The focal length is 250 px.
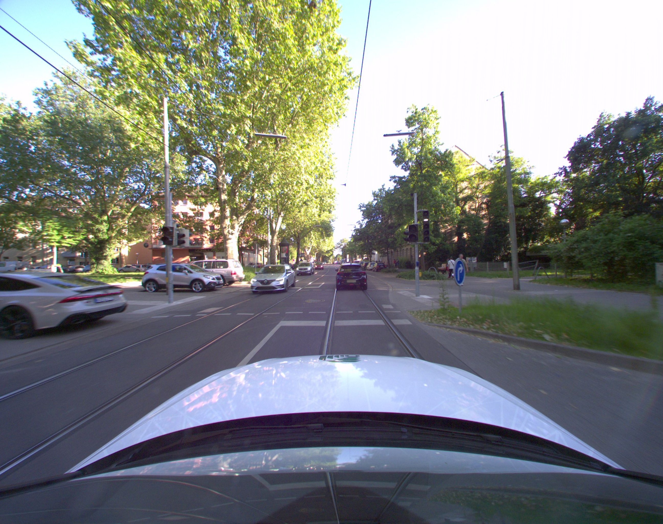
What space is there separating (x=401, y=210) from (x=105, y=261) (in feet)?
120

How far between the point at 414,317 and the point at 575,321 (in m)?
3.14

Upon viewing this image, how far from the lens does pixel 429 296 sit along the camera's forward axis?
10.5m

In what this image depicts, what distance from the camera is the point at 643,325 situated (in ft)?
13.1

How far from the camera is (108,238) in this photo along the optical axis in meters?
30.6

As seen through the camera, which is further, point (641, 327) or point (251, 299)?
point (251, 299)

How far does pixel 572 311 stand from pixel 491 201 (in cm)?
3184

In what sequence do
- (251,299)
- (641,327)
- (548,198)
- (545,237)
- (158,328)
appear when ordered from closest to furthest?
(641,327) < (158,328) < (251,299) < (548,198) < (545,237)

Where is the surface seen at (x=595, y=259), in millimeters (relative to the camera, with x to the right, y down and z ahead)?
(11958, -46, 11443)

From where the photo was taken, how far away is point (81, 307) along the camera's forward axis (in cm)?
582

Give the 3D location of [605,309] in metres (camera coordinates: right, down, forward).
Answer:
(4.62, 0.83, 4.26)

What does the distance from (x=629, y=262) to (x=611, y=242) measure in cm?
105

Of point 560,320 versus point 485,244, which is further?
point 485,244

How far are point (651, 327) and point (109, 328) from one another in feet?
36.4

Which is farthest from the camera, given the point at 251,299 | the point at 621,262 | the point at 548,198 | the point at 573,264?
the point at 548,198

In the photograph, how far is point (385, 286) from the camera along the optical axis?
571 inches

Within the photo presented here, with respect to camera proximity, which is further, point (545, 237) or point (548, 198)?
point (545, 237)

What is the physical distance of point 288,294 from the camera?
39.0 feet

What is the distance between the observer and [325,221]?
2163 inches

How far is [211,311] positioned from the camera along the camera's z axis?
7.98 m

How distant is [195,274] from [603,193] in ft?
109

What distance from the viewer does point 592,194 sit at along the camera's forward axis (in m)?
23.8

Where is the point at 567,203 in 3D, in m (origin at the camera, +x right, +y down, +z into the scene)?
(24.05, -5.90, 25.80)
